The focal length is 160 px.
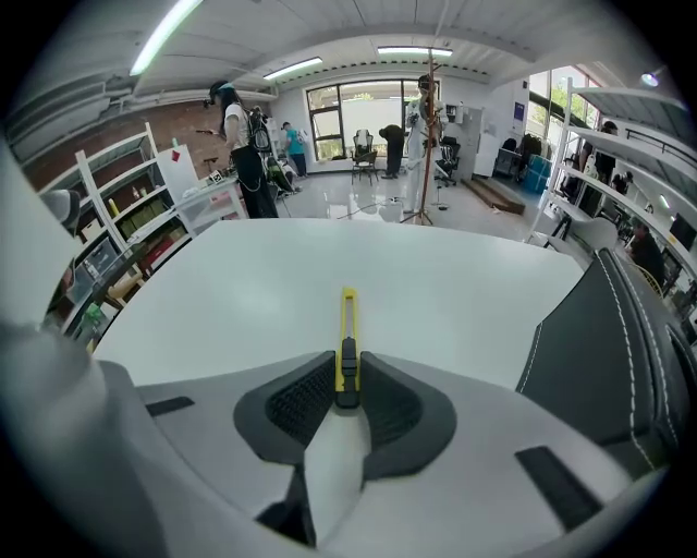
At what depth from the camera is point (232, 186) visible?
1033 millimetres

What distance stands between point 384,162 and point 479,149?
2.453m

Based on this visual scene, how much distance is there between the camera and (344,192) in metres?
2.866

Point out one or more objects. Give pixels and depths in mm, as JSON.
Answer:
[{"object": "tabletop", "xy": [327, 255], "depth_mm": 212}, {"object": "slim yellow utility knife", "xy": [349, 325], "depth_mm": 136}]

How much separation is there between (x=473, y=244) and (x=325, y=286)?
22.0cm

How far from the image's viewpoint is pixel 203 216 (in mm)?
1151

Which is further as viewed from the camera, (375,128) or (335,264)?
(375,128)

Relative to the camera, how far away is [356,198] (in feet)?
8.428

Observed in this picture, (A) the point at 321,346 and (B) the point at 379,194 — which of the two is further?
(B) the point at 379,194

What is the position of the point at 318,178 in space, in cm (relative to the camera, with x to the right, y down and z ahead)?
(-83.8, -251.9, 387.6)

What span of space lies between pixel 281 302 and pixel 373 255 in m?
0.120

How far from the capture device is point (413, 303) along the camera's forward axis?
0.476 feet

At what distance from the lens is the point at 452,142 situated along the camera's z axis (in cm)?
275.0

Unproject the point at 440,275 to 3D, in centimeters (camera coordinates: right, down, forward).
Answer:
(9.9, 0.0, 16.8)

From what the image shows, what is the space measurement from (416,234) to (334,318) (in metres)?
0.174

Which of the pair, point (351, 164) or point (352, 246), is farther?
point (351, 164)

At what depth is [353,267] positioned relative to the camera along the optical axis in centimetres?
19.0

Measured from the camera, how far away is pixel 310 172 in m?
4.342
